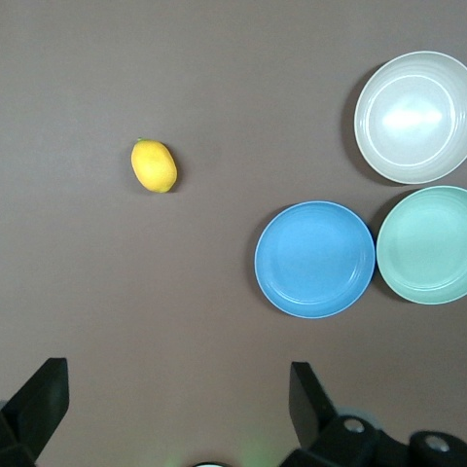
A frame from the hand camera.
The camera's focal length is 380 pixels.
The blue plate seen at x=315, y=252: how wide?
Roughly 19.6 cm

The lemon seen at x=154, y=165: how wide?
Roughly 6.2 cm

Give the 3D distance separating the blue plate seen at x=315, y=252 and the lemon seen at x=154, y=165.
Roughly 30.3 cm

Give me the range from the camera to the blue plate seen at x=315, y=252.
Roughly 63.5 cm

